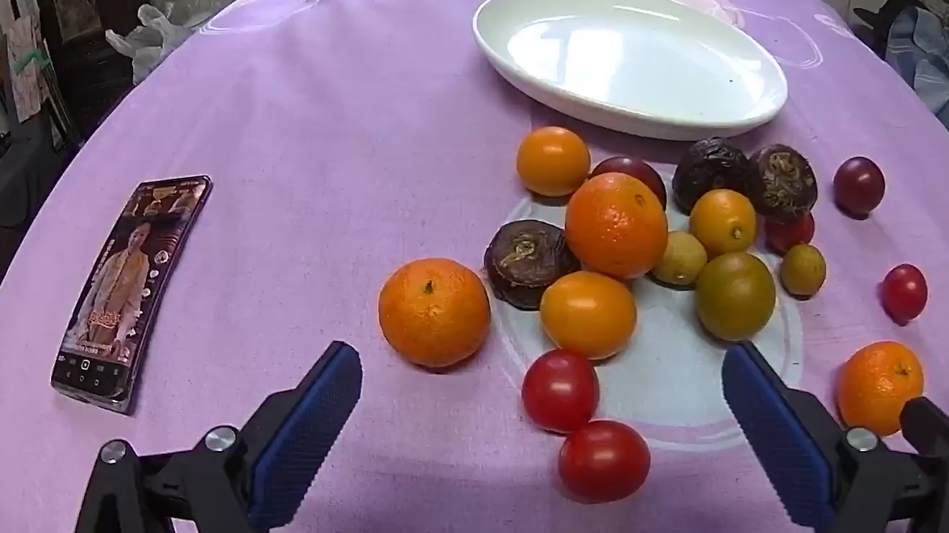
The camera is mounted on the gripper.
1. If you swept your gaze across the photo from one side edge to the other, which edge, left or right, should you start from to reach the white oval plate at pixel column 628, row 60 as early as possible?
Right.
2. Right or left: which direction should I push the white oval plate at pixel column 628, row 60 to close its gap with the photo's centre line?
Left.
